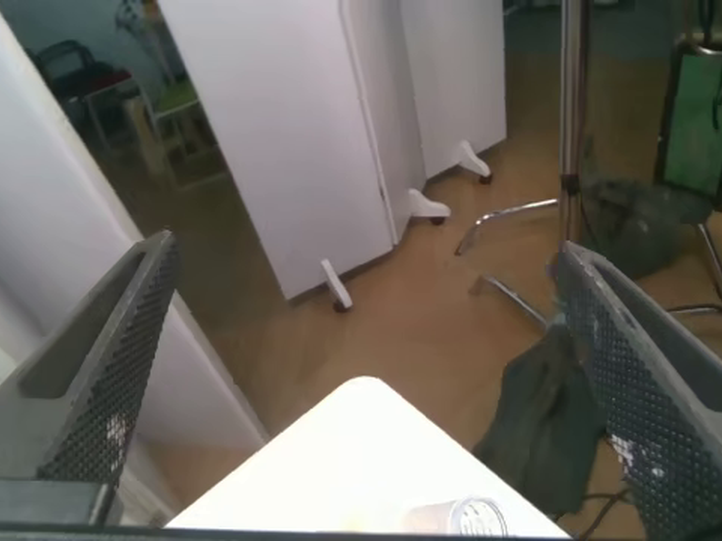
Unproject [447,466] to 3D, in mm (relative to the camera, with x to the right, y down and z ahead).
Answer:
(63, 145, 363)

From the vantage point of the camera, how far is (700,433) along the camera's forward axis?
0.076 meters

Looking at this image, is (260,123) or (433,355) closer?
(260,123)

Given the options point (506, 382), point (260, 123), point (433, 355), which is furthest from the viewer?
point (433, 355)

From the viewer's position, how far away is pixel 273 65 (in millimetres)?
1149

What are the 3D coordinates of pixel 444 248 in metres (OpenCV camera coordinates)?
(0.270, -0.071, 1.628)

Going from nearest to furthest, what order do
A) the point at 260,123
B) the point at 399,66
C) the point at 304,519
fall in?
the point at 304,519
the point at 260,123
the point at 399,66

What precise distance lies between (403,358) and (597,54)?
1.992 metres

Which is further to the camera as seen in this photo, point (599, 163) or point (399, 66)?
point (599, 163)

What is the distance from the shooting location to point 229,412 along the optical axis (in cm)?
112.8

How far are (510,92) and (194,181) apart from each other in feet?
5.165

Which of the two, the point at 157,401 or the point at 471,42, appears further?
the point at 471,42

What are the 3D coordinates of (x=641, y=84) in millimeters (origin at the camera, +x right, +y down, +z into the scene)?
(1190, -791, 2164)

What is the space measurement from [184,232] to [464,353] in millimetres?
1342

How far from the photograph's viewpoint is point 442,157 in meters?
1.889

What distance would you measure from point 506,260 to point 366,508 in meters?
1.269

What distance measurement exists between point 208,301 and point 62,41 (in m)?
2.687

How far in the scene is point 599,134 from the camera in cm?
195.4

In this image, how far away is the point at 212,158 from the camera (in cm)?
252.3

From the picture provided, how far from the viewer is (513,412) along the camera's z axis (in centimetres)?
101.3

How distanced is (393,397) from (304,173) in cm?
101.2

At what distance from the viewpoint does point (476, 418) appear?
116.2 centimetres

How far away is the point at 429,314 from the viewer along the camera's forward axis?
56.29 inches
